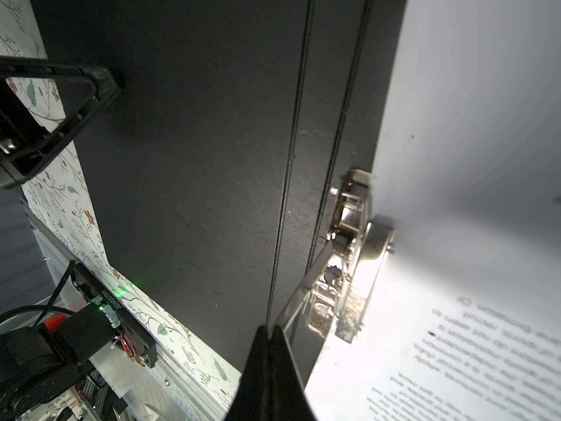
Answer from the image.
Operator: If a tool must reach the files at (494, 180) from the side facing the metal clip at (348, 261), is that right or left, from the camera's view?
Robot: left
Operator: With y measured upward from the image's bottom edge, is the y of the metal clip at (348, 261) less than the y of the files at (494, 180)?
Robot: yes
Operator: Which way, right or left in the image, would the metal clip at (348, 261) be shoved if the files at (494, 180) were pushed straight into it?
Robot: left
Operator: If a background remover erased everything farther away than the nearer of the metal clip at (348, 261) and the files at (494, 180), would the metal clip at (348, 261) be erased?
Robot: yes
